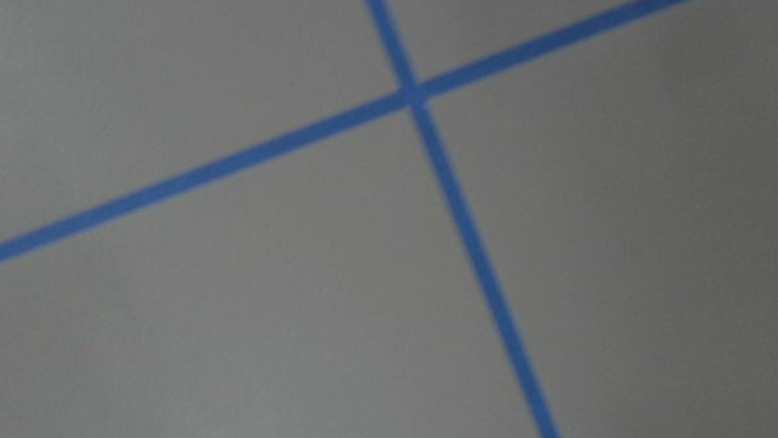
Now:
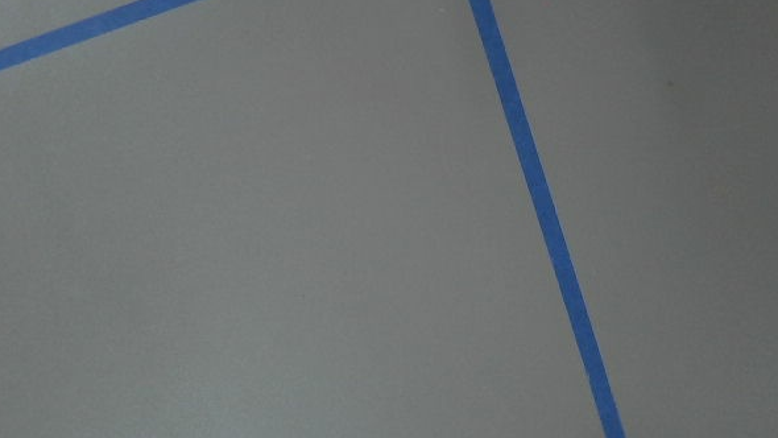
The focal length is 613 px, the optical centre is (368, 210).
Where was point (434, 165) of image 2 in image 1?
[388, 359]
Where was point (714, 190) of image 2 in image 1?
[657, 373]
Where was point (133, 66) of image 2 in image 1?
[100, 278]
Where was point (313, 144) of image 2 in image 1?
[272, 343]
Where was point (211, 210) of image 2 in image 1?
[179, 408]
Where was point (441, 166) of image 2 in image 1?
[394, 360]
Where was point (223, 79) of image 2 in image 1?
[184, 287]
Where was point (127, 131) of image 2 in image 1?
[96, 337]
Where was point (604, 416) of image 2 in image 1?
out of view
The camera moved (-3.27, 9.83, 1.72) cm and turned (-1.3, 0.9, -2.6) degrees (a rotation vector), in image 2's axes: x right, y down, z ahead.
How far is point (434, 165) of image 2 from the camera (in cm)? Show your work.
Same point in image 1: (388, 359)
Lens distortion: small
Without the rotation = (388, 359) rotated by (1.3, -0.9, 2.6) degrees = (372, 345)
Disparity in y = 345 - 165 = 180 px
Pixels from centre = 345 - 210 = 135 px
Depth = (focal length * move down - pixels from centre * move ahead) / disparity = (613 * 9.83 - 135 * 1.72) / 180 = (6025.79 - 232.2) / 180 = 5793.59 / 180 = 32.2 cm
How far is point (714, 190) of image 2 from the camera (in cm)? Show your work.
Same point in image 1: (657, 373)
Lens distortion: small
Without the rotation = (657, 373) rotated by (1.3, -0.9, 2.6) degrees = (636, 370)
Disparity in y = 370 - 190 = 180 px
Pixels from centre = 370 - 210 = 160 px
Depth = (focal length * move down - pixels from centre * move ahead) / disparity = (613 * 9.83 - 160 * 1.72) / 180 = (6025.79 - 275.2) / 180 = 5750.59 / 180 = 31.9 cm
